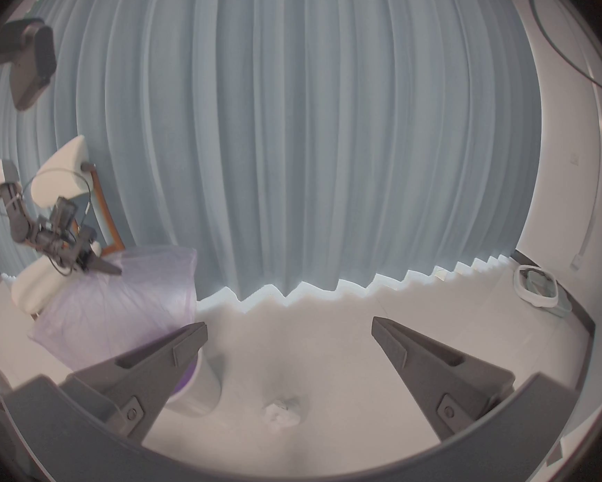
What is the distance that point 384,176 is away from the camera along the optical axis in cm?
57.9

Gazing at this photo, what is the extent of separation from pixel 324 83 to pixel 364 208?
1.452ft

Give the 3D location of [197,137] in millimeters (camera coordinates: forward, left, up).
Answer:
(479, 336, 337)

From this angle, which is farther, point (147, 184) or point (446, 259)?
point (446, 259)

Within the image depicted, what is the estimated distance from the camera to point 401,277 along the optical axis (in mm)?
818

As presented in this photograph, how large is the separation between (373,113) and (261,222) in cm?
54.4

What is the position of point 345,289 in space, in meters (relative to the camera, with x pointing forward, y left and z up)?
(0.808, -0.204, -0.223)

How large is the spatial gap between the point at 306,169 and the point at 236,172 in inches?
9.23

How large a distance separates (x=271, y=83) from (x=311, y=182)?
345mm

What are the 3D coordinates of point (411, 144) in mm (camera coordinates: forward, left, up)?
(528, -393, 334)

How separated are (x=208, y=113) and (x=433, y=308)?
1.095 metres

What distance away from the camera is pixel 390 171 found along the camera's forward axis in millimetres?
563

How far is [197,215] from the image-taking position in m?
0.591

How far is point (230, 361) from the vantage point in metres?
0.523

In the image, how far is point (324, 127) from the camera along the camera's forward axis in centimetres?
50.3

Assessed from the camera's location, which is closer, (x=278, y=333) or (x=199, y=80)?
(x=199, y=80)

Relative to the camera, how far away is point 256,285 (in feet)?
2.547

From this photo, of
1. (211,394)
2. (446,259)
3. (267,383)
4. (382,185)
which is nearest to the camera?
(211,394)

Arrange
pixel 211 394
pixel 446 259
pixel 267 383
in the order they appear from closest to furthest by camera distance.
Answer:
1. pixel 211 394
2. pixel 267 383
3. pixel 446 259

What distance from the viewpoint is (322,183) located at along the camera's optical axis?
594 mm

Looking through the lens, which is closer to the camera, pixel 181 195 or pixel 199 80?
pixel 199 80

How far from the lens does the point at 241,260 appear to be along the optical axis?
66.5 cm

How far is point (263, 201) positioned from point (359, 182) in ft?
1.137
